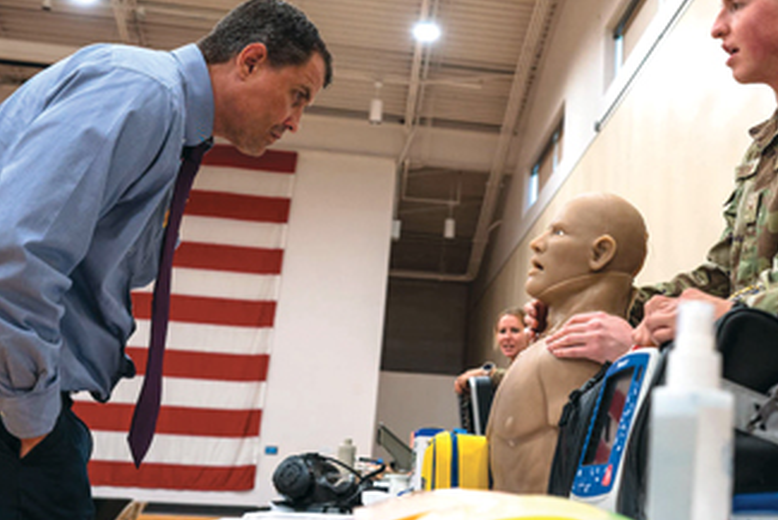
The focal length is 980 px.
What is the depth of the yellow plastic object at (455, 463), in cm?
234.4
